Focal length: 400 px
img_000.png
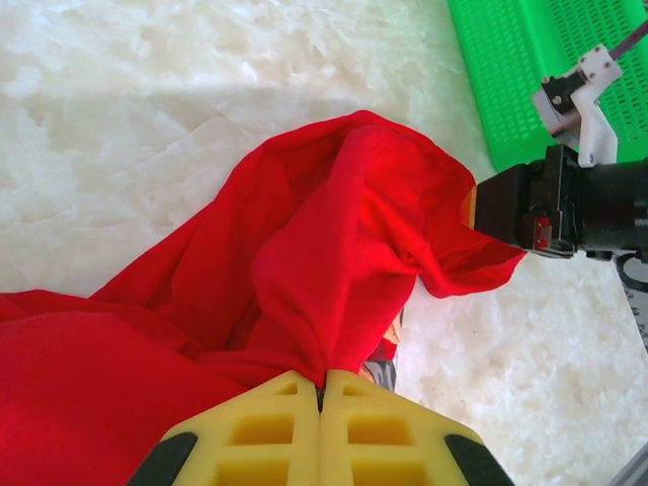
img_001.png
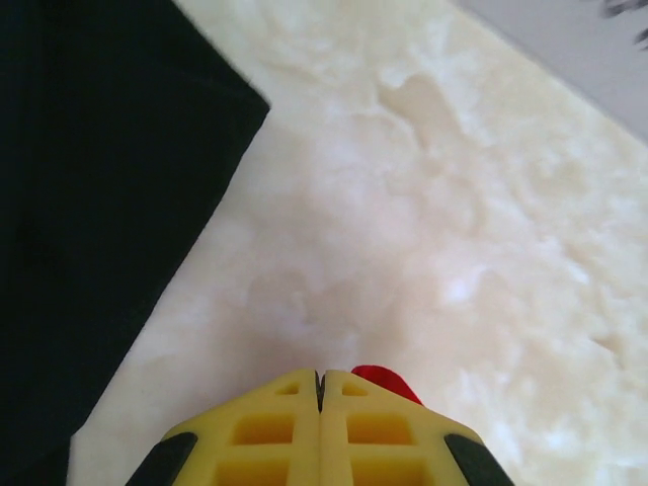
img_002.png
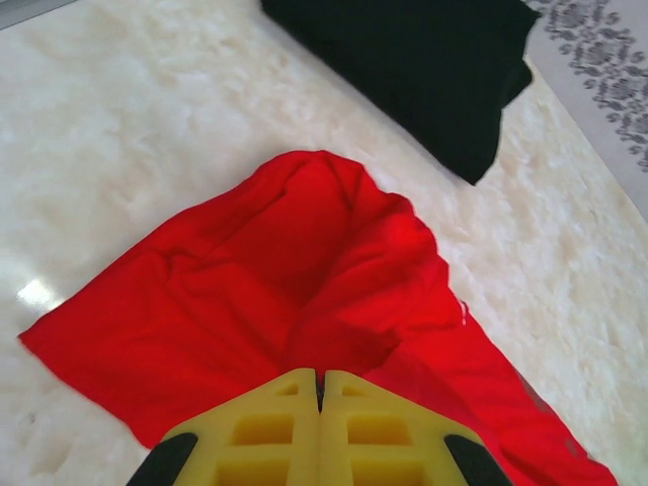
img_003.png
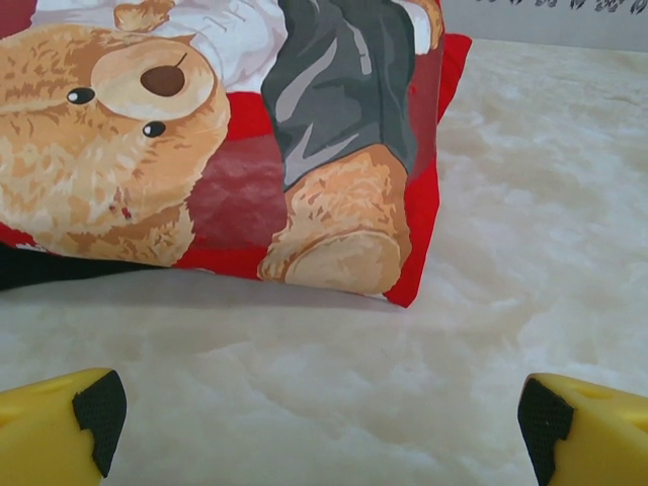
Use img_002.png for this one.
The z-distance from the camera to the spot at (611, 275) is 20.8 inches.
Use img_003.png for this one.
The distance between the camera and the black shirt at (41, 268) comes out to 7.0 inches.
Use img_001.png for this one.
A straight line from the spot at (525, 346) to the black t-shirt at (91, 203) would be 7.2 inches long.
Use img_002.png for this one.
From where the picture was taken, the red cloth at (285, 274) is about 11.4 inches away.
